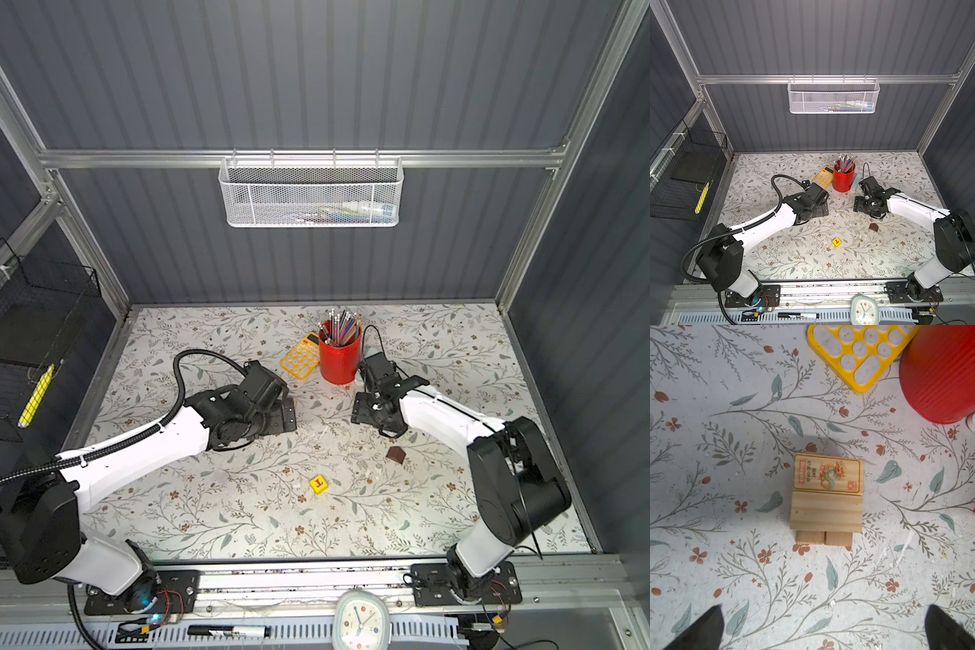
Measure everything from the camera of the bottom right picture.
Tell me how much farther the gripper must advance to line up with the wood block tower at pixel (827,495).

Still 9.1 centimetres.

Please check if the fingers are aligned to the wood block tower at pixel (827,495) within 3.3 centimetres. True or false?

true

